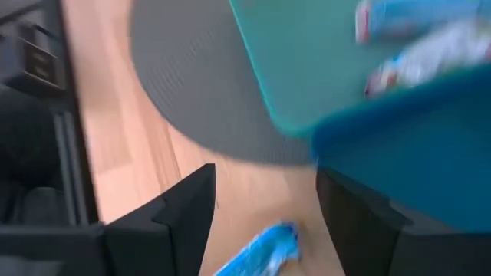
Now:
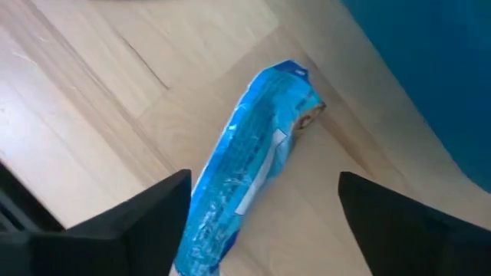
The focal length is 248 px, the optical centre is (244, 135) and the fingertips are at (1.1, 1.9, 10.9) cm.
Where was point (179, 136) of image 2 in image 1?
[215, 241]
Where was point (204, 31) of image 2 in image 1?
[250, 184]
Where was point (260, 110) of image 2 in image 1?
[265, 248]
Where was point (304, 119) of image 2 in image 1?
[287, 264]
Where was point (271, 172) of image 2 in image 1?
out of view
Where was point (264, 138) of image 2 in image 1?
[263, 264]
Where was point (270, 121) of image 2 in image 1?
[269, 255]
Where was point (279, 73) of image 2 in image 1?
[282, 230]
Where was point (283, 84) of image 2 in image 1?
[282, 238]
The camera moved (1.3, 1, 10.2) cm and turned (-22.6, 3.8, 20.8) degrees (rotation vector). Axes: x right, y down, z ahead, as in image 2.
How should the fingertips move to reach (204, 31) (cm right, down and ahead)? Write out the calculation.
Same point in image 1: (250, 184)
Lens distortion: small
With the camera's turn undone = (250, 184) rotated by (22.6, -3.8, -20.8) degrees = (233, 85)
Shift in y = 85 - 31 = 54 px
Pixels from centre = 85 - 135 = -50 px
Depth = (focal length * move down - pixels from centre * move ahead) / shift = (248 * 1 - (-50) * 10.2) / 54 = (248 - (-510)) / 54 = 758 / 54 = 14.0 cm
Right of the camera = (x - centre x) * depth / focal length = (204 - 244) * 14.0 / 248 = -2.3 cm
Down from the camera = (y - centre y) * depth / focal length = (31 - 135) * 14.0 / 248 = -5.9 cm
From the fingertips = (right, down, depth) - fingertips = (-2.3, -5.9, 14.0) - (1.1, 1.9, 10.9) = (-3.4, -7.8, 3.1) cm
Between the fingers? no
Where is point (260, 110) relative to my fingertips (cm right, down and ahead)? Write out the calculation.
Same point in image 1: (265, 248)
Lens distortion: small
With the camera's turn undone = (265, 248) rotated by (22.6, -3.8, -20.8) degrees = (266, 134)
Shift in y = 134 - 110 = 24 px
Pixels from centre = 134 - 135 = -1 px
Depth = (focal length * move down - pixels from centre * move ahead) / shift = (248 * 1 - (-1) * 10.2) / 24 = (248 - (-10.2)) / 24 = 258.2 / 24 = 10.8 cm
Right of the camera = (x - centre x) * depth / focal length = (260 - 244) * 10.8 / 248 = 0.7 cm
Down from the camera = (y - centre y) * depth / focal length = (110 - 135) * 10.8 / 248 = -1.1 cm
From the fingertips = (right, down, depth) - fingertips = (0.7, -1.1, 10.8) - (1.1, 1.9, 10.9) = (-0.4, -3.0, -0.1) cm
Between the fingers? no
